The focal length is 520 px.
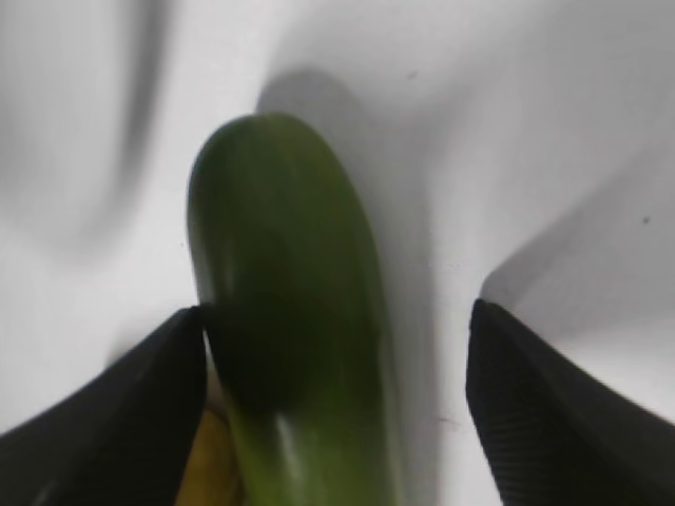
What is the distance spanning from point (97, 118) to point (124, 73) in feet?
0.056

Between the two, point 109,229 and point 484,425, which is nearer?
point 484,425

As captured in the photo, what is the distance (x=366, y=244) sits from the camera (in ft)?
0.394

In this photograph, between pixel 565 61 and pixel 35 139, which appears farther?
pixel 35 139

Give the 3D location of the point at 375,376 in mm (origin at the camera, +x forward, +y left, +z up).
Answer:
(115, -8, -32)

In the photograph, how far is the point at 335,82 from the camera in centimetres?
11.3

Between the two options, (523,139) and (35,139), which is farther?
(35,139)

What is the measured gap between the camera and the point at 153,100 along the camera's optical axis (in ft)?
0.429

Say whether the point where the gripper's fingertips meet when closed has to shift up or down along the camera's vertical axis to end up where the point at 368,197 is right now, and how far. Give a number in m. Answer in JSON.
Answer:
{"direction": "up", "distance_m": 0.034}

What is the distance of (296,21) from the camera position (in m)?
0.111

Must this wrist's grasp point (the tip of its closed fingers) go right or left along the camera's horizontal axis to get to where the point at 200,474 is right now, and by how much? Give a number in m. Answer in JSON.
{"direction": "left", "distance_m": 0.036}

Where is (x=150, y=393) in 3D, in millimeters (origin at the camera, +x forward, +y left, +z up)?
(88, 32, -27)

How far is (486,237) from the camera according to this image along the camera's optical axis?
4.61 inches

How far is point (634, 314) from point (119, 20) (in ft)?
0.444

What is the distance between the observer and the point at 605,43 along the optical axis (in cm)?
9.5

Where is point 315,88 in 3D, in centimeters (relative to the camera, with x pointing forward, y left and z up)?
(11.5, 0.5, 3.2)

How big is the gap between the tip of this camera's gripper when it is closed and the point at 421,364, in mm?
29

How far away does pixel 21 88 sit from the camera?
14.4 cm

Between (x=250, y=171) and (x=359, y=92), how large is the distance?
3.0 cm

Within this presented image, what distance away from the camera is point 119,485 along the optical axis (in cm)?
7.5

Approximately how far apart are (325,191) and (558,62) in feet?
0.167

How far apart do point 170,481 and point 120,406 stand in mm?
27

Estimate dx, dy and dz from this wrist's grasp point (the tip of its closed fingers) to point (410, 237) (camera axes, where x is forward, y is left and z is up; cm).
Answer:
(0.2, -1.8, 2.5)

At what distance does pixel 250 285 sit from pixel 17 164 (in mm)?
101

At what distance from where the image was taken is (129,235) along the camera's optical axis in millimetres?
153
